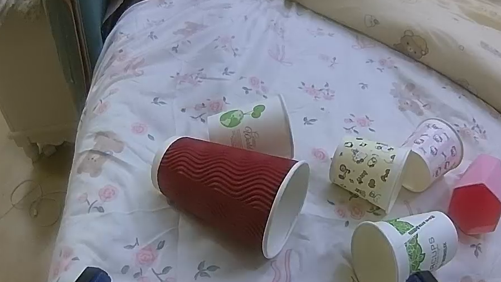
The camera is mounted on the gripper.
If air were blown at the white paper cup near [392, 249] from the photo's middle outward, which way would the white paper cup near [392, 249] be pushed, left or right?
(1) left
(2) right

2

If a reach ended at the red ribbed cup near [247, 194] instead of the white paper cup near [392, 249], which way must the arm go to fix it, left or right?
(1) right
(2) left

1

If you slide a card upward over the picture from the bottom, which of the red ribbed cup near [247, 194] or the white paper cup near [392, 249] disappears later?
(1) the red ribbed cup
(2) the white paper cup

1

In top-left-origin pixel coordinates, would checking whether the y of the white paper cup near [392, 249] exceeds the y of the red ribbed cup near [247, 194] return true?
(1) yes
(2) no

1

